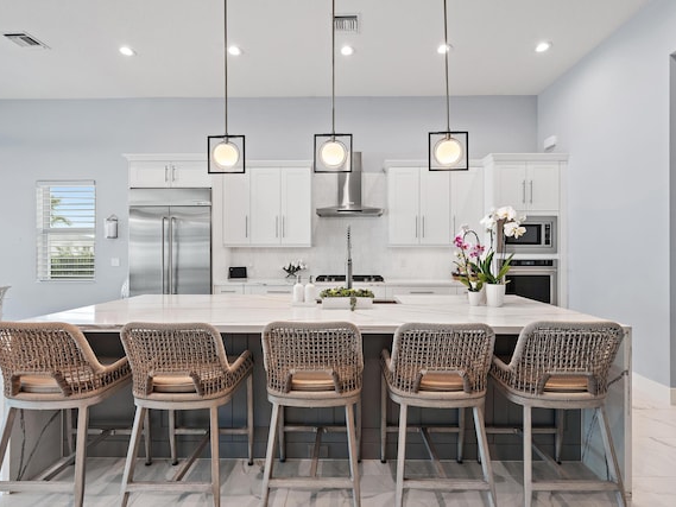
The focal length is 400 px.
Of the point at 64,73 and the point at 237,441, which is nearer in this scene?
the point at 237,441

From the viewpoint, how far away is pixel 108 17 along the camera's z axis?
3429 millimetres

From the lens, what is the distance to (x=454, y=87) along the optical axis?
4860mm

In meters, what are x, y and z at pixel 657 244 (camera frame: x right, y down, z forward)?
(2.54, -0.08, 3.15)

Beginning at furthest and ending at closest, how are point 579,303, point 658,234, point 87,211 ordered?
1. point 87,211
2. point 579,303
3. point 658,234

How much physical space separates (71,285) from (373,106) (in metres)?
4.56

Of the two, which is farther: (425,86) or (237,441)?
(425,86)

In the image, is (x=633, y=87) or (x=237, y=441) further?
(x=633, y=87)

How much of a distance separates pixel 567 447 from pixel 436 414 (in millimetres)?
753

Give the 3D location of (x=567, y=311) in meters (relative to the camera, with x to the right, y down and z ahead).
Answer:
(1.33, 0.34, 2.31)

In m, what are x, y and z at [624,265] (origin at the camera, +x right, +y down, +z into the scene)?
(2.55, 0.11, 3.54)

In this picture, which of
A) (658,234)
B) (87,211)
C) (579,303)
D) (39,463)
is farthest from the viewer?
(87,211)

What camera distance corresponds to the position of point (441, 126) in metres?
5.04

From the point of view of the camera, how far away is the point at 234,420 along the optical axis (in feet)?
7.67

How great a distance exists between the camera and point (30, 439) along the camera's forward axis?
2089 millimetres

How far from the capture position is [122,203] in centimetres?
529

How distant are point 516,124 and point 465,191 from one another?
4.07 ft

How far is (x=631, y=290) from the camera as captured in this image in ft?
11.3

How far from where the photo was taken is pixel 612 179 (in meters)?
3.68

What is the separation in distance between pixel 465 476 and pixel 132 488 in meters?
1.62

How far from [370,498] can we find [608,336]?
1316 mm

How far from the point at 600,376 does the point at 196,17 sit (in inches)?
151

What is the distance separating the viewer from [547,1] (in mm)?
3180
